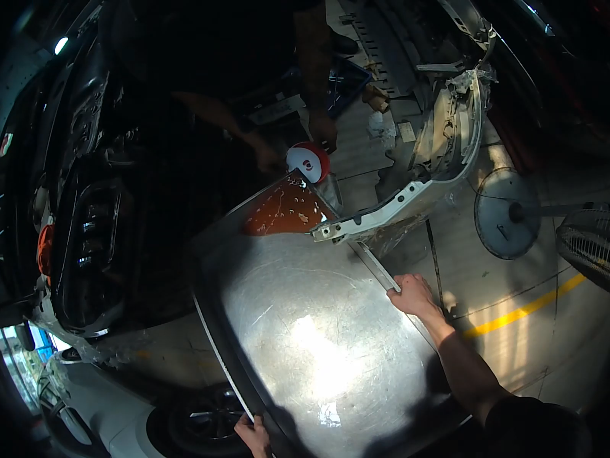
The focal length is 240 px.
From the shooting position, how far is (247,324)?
0.619 metres

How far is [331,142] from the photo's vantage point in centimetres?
70.9

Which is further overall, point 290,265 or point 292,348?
point 290,265

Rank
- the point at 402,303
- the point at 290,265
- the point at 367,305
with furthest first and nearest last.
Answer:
the point at 290,265 → the point at 367,305 → the point at 402,303

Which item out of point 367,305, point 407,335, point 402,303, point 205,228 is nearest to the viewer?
point 402,303

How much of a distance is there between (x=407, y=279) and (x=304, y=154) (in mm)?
556

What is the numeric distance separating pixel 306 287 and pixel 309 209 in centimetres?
22.8

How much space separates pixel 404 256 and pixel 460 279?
1.080 feet

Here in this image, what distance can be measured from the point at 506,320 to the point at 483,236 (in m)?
0.506

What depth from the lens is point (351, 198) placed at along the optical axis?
110.7cm

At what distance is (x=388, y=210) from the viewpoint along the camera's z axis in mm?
400

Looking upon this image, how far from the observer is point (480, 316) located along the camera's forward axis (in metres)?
0.899

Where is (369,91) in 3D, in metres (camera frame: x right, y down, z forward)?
(0.302, -0.670, 0.970)

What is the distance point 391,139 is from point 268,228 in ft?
2.366

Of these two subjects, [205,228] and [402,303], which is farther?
[205,228]

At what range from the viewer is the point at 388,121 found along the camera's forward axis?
1007 mm

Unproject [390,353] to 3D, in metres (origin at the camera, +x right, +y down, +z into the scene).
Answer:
(0.199, 0.304, 0.484)

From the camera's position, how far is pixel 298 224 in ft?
2.334

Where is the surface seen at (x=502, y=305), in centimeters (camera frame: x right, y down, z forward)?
(101.8, 41.1, 85.4)

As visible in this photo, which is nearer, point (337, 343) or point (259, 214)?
point (337, 343)

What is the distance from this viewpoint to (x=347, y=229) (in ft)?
1.458

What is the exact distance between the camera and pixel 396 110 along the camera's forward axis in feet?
3.214

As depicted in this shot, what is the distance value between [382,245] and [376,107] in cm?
81.4
